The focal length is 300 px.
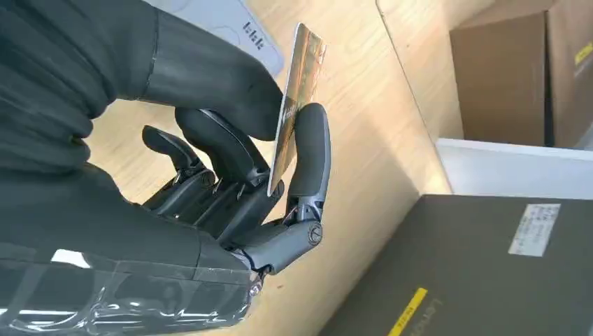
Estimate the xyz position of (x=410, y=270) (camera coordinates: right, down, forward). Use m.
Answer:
(0.139, 0.124, 0.371)

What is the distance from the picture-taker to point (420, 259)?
1.222 ft

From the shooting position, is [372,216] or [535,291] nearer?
[535,291]

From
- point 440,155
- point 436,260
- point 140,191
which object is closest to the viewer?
point 140,191

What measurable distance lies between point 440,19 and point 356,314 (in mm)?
424

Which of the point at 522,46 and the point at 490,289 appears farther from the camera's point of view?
the point at 522,46

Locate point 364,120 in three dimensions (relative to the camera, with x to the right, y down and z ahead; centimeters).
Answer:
(8.6, -6.3, 38.4)

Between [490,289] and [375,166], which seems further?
[375,166]

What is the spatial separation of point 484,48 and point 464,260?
0.305m

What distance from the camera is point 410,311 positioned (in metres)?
0.326

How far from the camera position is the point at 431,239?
38.4 cm

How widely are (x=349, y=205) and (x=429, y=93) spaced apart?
0.703 feet

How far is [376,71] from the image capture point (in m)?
0.377

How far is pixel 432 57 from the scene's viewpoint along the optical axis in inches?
17.34

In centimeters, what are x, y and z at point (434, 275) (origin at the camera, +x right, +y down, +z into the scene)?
(15.5, 11.8, 33.8)

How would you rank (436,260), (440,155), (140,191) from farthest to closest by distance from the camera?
(440,155) > (436,260) > (140,191)

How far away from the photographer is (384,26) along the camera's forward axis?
1.207 ft

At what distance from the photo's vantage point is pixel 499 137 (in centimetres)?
48.4

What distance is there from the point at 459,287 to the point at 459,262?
0.104ft

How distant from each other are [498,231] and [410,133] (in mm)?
181

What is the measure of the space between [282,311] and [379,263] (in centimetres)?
15.1

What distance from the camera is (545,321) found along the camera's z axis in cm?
22.9

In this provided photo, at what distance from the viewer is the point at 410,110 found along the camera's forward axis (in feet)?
1.430
